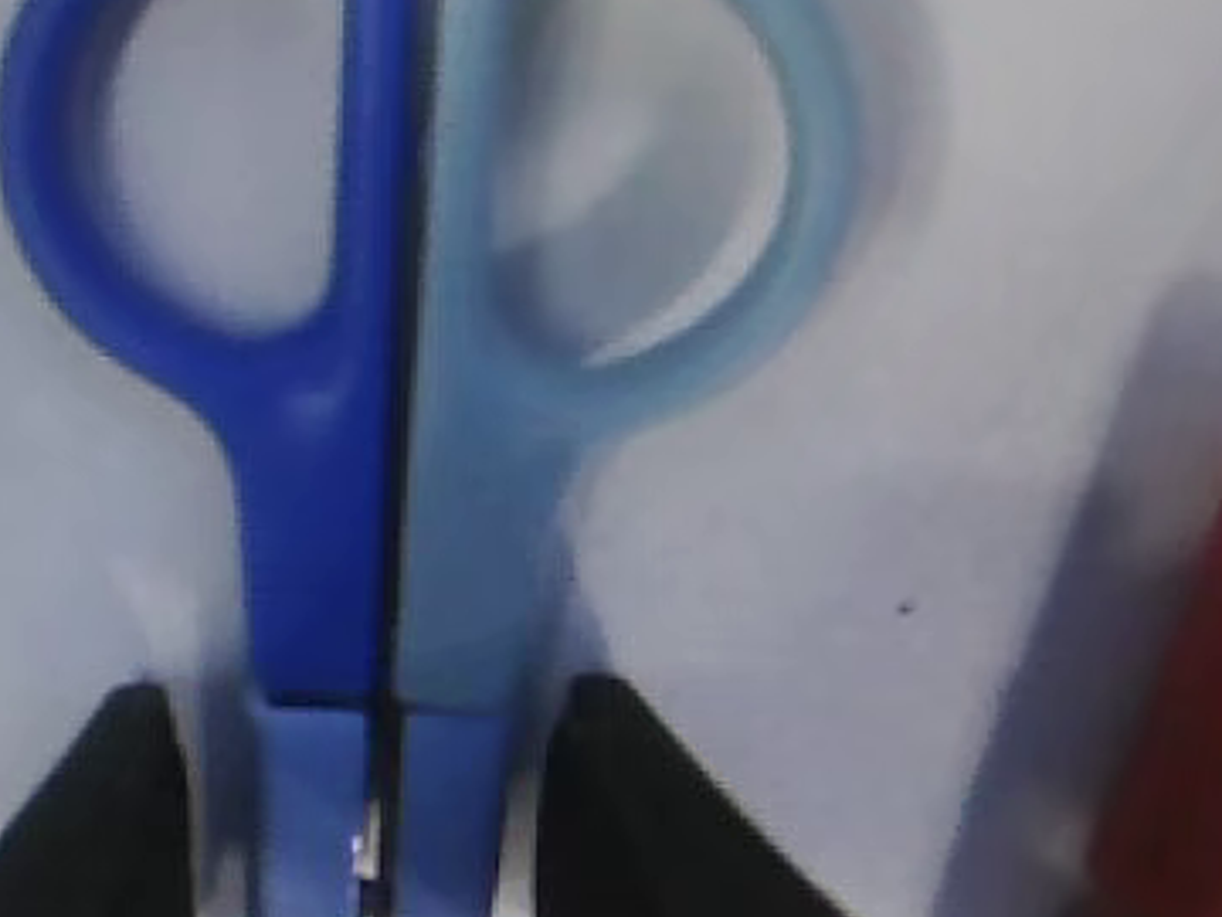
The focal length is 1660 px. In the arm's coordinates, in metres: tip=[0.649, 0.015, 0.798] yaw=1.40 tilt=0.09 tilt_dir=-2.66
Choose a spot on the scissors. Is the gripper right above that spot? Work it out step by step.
Scissors: pixel (381, 344)
Spot straight below the gripper: (354, 729)
Error right in the picture ≈ 0.002 m
Error up in the picture ≈ 0.031 m
Picture right, in the arm's axes = (cos(yaw), sin(yaw)) = (cos(1.40), sin(1.40)) = (0.170, 0.985)
Picture up, in the arm's axes = (-sin(yaw), cos(yaw)) = (-0.985, 0.170)
Move = error right · picture right + error up · picture up = 0.002 · (0.170, 0.985) + 0.031 · (-0.985, 0.170) = (-0.030, 0.007) m
Target = tip + move = (0.649, 0.015) + (-0.030, 0.007) = (0.619, 0.022) m
Distance to move = √((-0.030)² + 0.007²) = 0.031 m
Lined up (within 0.02 m)? 0.031 ≥ 0.02, so no
